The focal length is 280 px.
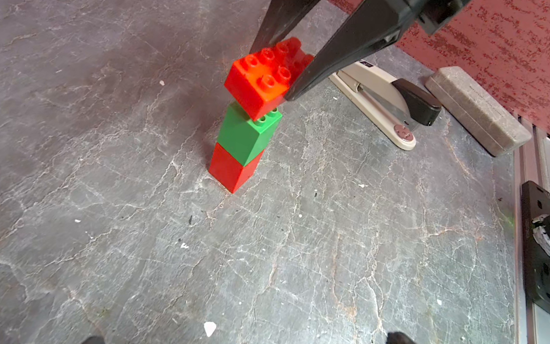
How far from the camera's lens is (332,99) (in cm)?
41.3

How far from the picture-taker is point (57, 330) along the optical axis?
156 millimetres

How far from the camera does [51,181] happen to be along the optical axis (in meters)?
0.204

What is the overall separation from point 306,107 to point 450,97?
0.280 meters

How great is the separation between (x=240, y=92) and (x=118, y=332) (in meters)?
0.164

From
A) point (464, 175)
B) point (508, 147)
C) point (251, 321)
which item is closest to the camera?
point (251, 321)

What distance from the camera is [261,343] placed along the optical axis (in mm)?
197

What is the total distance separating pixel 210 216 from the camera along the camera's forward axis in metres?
0.239

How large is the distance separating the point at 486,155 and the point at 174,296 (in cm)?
49.5

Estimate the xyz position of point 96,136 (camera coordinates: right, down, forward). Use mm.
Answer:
(-161, -30, 242)

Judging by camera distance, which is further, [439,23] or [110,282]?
[110,282]

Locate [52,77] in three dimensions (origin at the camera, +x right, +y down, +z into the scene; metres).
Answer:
(-0.217, -0.085, 0.260)

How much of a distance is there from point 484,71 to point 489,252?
39.9 cm

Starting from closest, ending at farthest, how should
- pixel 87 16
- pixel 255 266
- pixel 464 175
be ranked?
1. pixel 255 266
2. pixel 87 16
3. pixel 464 175

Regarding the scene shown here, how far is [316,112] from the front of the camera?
0.381 meters

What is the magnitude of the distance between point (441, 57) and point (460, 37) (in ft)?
0.133

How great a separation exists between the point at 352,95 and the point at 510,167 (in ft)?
0.903

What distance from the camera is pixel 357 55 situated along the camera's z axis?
0.575 ft

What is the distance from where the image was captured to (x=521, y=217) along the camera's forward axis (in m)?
0.411

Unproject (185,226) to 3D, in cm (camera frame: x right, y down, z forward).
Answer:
(-7.4, 4.2, 22.5)

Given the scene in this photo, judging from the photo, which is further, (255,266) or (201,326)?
(255,266)

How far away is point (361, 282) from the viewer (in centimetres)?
25.9

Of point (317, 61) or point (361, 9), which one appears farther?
point (317, 61)
